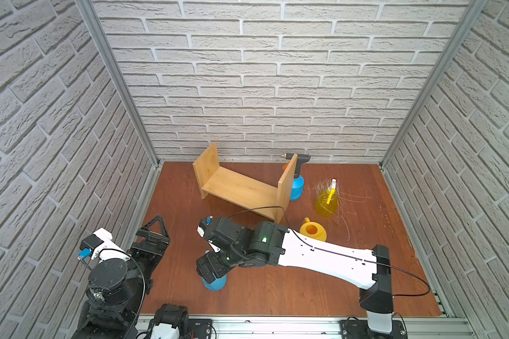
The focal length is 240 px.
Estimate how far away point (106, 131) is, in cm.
86.8
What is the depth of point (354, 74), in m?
0.920
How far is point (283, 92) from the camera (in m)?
0.979
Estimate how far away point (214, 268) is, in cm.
58.0
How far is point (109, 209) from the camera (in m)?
0.889
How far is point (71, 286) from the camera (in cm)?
71.5
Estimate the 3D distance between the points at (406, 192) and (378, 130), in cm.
30.9
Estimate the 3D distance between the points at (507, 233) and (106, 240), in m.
0.988
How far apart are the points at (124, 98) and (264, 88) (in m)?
0.562
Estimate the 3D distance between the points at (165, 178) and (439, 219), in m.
1.167
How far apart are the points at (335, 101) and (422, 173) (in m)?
0.468
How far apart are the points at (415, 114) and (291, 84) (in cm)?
54.7
